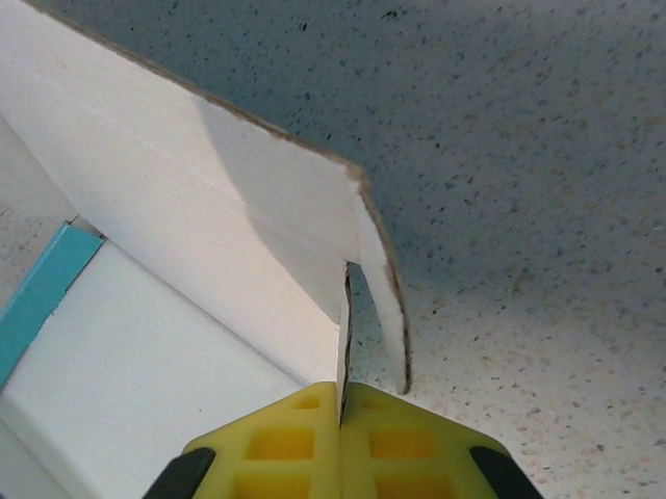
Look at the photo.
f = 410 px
(1) Let me check the distance from the point at <119, 426> to the point at <183, 385>. [centimeters] Roughly is fine.
Solution: around 5 cm
(2) Of the point at <119, 426> and the point at <607, 350>, is the latter farther from the camera? Reply YES or NO.
Solution: NO
(3) In three-dimensional space, how far apart are the point at <579, 346> and the point at <509, 236> in centimeters? Roughly is fine.
Solution: around 5 cm
(4) Along the viewing direction, how far away is the point at <183, 385> in centimeters? Roughly is fine.
Solution: around 22 cm
(5) Compare the point at <394, 377> with the point at <579, 346>: which one is closer to the camera?
Solution: the point at <579, 346>
